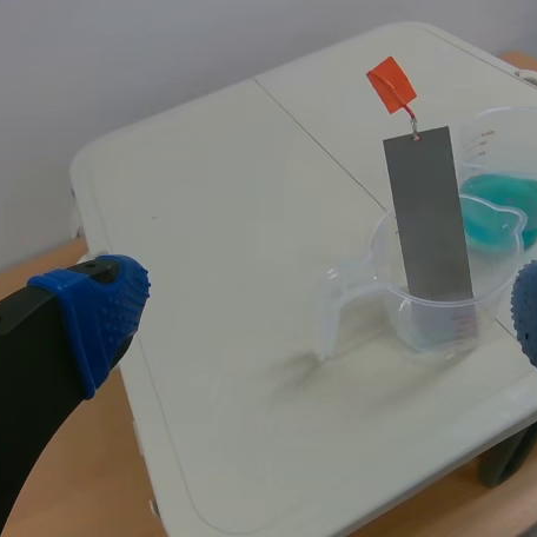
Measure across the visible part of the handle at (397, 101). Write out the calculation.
True span ≈ 2.0 cm
Endpoints: (386, 109), (414, 91)
Apparent span = √((414 − 386)² + (109 − 91)²) = 33 px
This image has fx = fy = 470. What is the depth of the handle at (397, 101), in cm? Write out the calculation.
Distance from the camera = focal length × true span / apparent span = 470 × 2.0 / 33 = 28.5 cm
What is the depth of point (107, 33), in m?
0.64
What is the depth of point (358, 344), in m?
0.35
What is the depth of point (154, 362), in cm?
36.3
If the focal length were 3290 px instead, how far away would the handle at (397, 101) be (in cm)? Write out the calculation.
Distance from the camera = focal length × true span / apparent span = 3290 × 2.0 / 33 = 199.4 cm
